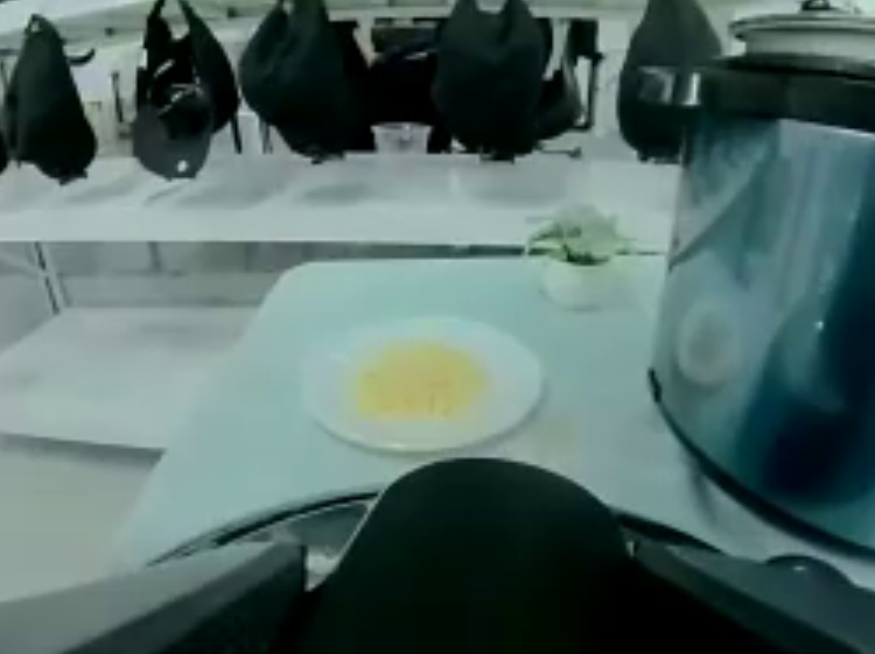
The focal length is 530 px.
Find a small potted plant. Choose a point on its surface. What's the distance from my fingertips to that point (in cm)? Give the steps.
Where the fingertips would meet: at (432, 542), depth ~ 10.7 cm
Small potted plant: at (582, 246), depth ~ 42.9 cm
Ahead = object depth - fingertip depth = 42.9 - 10.7 = 32.2 cm
Right of the fingertips ~ 10.4 cm
Down from the fingertips ~ -9.2 cm
Straight-line distance = sqrt(ahead**2 + right**2 + down**2) = sqrt(32.2**2 + 10.4**2 + (-9.2)**2) = 35.1 cm
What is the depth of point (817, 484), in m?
0.187
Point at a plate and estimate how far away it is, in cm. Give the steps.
Location: (411, 382)
Opposite edges: (306, 382), (540, 382)
Size in pixels = 540 - 306 = 234 px
Physical size ~ 15.3 cm
Distance = focal length * physical size / size in pixels = 530 * 15.3 / 234 = 34.7 cm
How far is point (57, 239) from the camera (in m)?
0.840
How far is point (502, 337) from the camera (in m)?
0.383
